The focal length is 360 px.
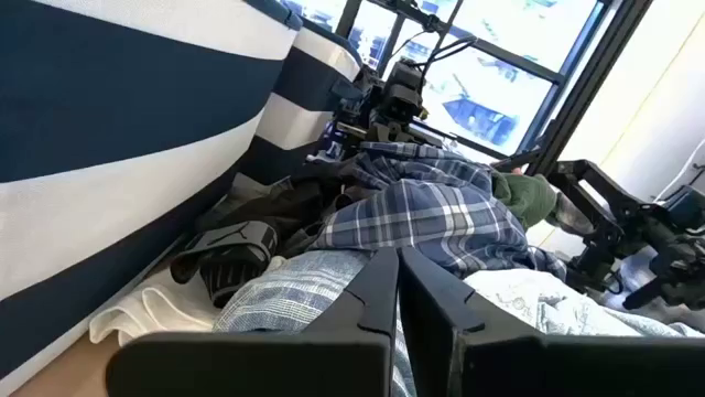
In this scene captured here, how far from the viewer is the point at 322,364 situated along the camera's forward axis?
0.035 meters

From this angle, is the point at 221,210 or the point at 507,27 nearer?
the point at 221,210

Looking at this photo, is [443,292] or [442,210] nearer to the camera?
[443,292]

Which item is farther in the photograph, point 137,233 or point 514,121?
point 514,121

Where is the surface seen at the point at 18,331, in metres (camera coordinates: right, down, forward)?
(-0.177, 0.068, 0.186)

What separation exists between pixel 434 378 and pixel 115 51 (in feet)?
0.529

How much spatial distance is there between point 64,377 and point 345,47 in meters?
0.433

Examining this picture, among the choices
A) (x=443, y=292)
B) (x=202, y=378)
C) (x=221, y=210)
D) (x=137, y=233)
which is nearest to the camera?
(x=202, y=378)

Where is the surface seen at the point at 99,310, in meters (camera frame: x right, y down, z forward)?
(-0.196, 0.083, 0.270)

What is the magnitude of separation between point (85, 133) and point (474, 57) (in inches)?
125.97

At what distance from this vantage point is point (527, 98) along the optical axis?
300.8 centimetres

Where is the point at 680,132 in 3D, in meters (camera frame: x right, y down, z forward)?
(2.339, -0.497, 2.544)

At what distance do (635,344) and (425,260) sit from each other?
0.196ft

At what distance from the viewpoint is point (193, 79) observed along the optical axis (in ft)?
0.656

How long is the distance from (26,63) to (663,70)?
3.312 metres

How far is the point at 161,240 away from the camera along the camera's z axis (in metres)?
0.327

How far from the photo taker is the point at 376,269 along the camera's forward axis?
0.285 feet

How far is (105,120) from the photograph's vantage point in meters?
0.158

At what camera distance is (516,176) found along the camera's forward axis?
0.412 meters

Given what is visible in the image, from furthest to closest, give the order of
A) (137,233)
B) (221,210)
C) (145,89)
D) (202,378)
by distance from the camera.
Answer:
(221,210) > (137,233) > (145,89) > (202,378)

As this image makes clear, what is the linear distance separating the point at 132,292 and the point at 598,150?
120.79 inches

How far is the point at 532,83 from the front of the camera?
2965mm

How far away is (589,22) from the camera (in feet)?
9.171
